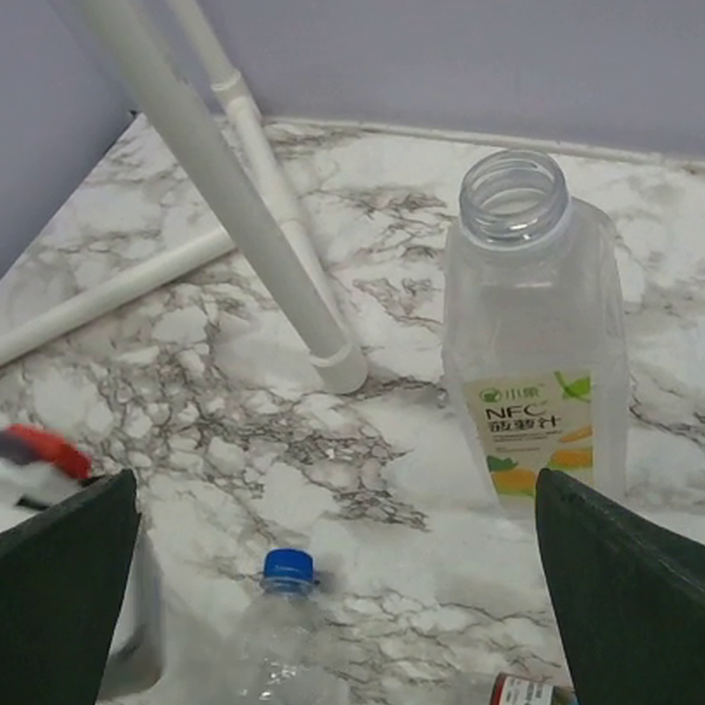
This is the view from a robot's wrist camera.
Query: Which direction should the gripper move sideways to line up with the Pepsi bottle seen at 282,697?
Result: left
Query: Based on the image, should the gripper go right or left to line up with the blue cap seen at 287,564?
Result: left
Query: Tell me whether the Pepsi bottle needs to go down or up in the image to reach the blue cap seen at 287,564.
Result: up
